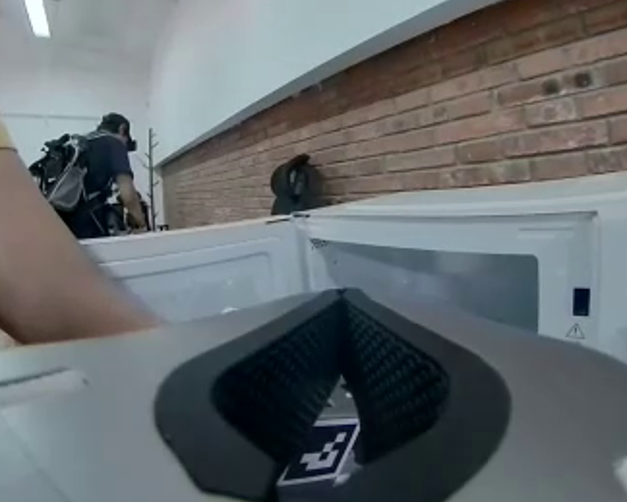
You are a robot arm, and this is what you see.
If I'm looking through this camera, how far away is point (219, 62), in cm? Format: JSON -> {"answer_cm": 147.6}
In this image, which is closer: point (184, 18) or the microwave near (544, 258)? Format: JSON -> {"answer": "microwave near (544, 258)"}
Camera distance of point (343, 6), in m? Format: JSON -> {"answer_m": 0.677}
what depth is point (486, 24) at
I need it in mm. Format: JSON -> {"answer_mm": 492}
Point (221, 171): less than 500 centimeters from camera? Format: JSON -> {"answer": true}
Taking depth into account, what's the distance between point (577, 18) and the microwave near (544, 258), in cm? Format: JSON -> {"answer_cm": 63.3}
